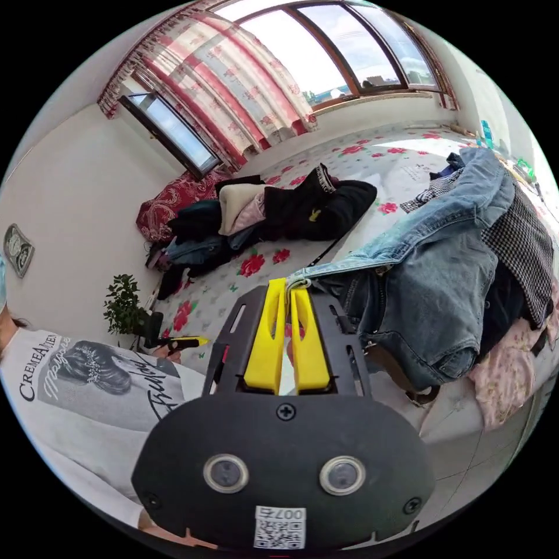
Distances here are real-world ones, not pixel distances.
Pixel (144, 206) to pixel (283, 209), how far? Round it. Answer: 1.59 metres
If you measured from the camera, would pixel (309, 204) or pixel (283, 209) be closer? Answer: pixel (309, 204)
need distance pixel (247, 213) to pixel (309, 204)
Round it. Answer: 0.34 metres
How far from the camera would you say pixel (287, 215) is? Round it. Answer: 0.61 metres
Tell me how far into the scene pixel (366, 417) sits, measured from the camera. Round it. Answer: 0.04 metres
Give the depth of pixel (144, 206) relative to the camera. Round it. Answer: 1.25 metres
Identify the one closer to the camera: pixel (151, 219) or pixel (247, 213). Answer: pixel (247, 213)
What distance is there between pixel (287, 215) and pixel (366, 417)? Round it. Answer: 0.64 metres
